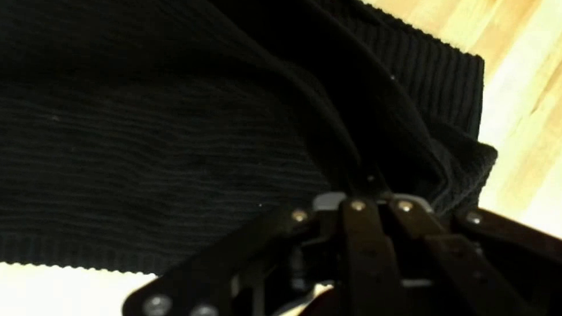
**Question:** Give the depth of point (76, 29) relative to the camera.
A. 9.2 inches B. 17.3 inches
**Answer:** A

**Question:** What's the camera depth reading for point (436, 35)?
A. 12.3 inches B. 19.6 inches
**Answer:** A

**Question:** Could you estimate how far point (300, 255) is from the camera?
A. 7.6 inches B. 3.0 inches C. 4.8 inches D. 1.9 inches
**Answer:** C

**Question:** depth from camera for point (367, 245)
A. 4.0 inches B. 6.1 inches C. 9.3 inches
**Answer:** A

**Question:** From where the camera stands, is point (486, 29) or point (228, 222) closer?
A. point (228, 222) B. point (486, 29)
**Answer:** A

